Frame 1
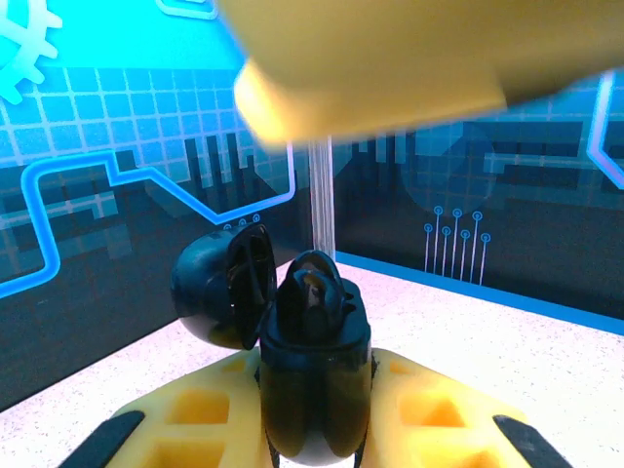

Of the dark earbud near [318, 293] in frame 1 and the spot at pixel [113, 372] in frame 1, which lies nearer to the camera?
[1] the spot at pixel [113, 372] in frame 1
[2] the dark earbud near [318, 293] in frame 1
2
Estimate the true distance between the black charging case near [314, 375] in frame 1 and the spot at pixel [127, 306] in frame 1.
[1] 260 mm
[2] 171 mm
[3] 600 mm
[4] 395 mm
3
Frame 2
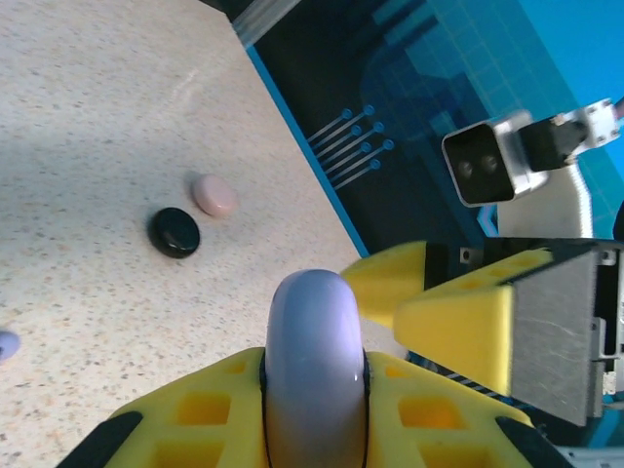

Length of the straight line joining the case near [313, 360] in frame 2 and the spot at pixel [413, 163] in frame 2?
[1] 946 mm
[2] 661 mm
2
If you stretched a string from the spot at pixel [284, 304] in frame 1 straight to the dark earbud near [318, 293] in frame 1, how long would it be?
7 mm
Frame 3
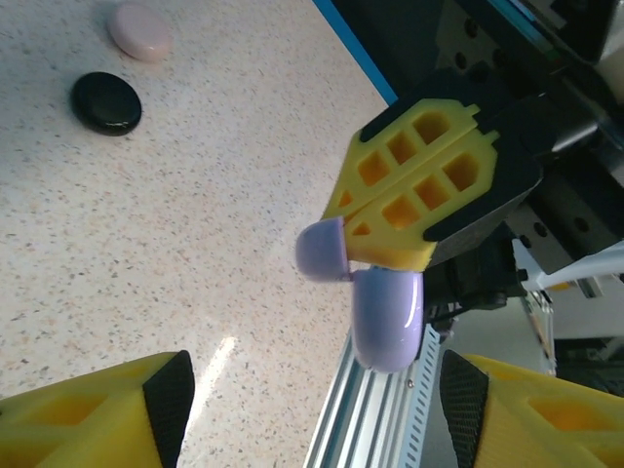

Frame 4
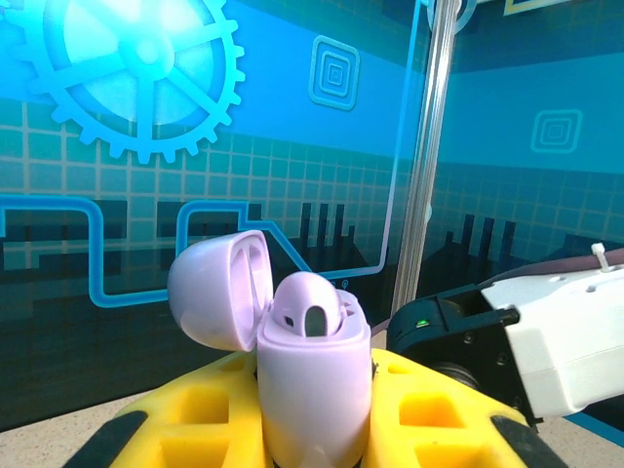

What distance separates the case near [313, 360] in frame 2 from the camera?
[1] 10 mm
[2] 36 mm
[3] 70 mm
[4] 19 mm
3
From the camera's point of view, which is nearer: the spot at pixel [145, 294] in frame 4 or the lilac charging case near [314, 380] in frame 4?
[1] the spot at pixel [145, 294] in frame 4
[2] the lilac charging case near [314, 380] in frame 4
2
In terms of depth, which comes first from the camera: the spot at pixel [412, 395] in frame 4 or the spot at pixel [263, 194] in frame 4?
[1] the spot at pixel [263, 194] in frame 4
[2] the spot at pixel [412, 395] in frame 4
2
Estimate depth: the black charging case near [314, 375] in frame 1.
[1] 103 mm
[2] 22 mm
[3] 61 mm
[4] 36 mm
3
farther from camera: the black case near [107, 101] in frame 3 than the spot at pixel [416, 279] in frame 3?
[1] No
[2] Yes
2
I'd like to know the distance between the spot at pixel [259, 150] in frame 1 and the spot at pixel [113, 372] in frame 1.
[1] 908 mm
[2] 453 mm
2
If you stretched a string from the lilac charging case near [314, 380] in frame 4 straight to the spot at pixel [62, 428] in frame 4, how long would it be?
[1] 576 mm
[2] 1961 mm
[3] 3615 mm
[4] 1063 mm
1
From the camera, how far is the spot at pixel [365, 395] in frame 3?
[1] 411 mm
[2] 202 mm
1
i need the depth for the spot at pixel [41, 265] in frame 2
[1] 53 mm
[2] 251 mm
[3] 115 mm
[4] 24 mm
2
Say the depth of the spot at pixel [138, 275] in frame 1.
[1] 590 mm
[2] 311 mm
1
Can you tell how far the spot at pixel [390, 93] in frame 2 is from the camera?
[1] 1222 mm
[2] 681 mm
2
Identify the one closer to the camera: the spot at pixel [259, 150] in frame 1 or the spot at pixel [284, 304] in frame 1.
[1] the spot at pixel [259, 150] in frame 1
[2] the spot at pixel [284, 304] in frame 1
2
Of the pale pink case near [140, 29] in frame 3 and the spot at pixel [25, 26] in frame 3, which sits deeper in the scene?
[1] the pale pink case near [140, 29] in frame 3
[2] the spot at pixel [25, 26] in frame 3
1
